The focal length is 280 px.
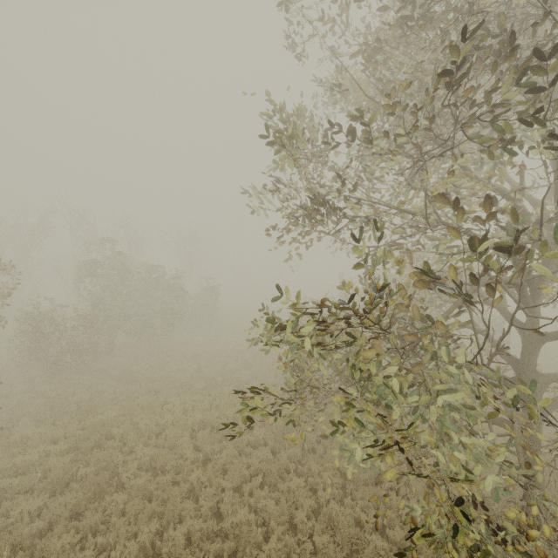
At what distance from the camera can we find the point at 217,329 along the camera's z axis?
25266mm

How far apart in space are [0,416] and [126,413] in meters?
4.80

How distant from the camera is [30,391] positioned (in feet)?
46.4

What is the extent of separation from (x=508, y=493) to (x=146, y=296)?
21048 millimetres

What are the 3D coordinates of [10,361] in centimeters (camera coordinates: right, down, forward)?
(-1512, 465, 1573)

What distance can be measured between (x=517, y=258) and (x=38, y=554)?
12.4 metres

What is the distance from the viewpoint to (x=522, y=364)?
717cm

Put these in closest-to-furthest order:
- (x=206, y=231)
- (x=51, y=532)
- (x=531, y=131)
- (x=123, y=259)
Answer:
(x=531, y=131) < (x=51, y=532) < (x=123, y=259) < (x=206, y=231)

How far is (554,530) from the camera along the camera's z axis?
434 centimetres

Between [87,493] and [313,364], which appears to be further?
[87,493]

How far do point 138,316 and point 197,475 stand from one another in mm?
14280

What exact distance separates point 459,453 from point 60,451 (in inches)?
491

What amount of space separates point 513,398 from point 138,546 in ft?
27.9

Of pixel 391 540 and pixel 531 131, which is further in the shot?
pixel 391 540

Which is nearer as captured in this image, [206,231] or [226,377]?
[226,377]

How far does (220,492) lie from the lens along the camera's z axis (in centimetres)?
802

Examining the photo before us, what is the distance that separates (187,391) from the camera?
13805mm

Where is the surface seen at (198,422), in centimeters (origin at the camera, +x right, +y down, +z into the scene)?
(-323, 575, 1118)

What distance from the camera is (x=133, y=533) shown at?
6.92 m

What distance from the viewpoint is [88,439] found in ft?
34.6

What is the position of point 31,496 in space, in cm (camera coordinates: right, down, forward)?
(-682, 601, 770)

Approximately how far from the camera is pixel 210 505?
7684mm

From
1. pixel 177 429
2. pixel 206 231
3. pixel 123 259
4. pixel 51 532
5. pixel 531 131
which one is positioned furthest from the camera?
pixel 206 231
